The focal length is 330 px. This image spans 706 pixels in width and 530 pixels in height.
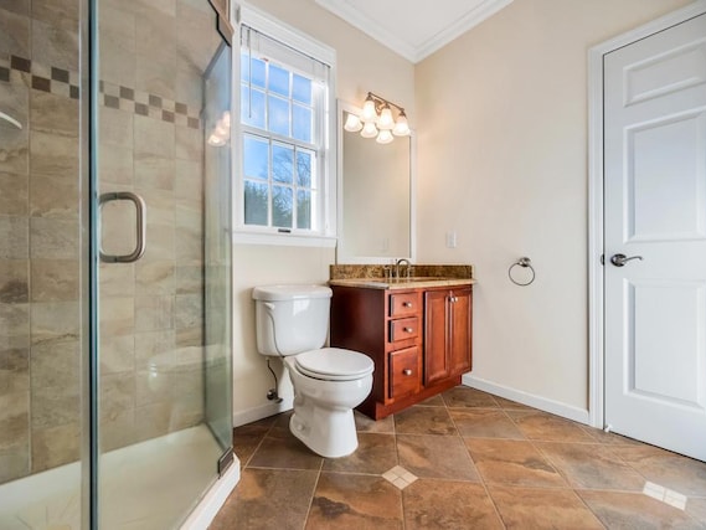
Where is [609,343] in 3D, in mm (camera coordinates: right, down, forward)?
(1371, 418, 1776)

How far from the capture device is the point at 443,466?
1.46m

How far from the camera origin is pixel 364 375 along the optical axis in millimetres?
1493

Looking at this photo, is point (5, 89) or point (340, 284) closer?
point (5, 89)

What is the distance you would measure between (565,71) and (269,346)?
7.57 feet

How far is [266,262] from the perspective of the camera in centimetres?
191

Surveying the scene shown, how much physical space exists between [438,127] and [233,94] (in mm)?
1570

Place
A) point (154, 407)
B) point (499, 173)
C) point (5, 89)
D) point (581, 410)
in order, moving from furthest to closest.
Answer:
point (499, 173), point (581, 410), point (154, 407), point (5, 89)

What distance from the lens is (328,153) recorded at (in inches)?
86.9

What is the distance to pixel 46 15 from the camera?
1.23 metres

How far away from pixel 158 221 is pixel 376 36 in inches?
81.8

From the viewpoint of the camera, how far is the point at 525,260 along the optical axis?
2.09 m

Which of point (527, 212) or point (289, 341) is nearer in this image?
point (289, 341)

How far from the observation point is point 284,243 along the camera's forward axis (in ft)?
6.48

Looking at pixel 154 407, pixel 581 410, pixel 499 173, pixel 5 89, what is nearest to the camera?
pixel 5 89

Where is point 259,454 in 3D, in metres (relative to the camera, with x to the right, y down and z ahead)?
(-0.44, 0.90, 1.53)

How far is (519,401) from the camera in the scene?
6.96 ft

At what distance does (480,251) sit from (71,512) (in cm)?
245

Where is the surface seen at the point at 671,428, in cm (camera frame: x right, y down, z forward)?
(152, 78, 160)

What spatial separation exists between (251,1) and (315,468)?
2445 millimetres

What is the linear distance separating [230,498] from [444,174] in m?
2.39

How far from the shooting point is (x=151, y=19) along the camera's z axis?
144cm
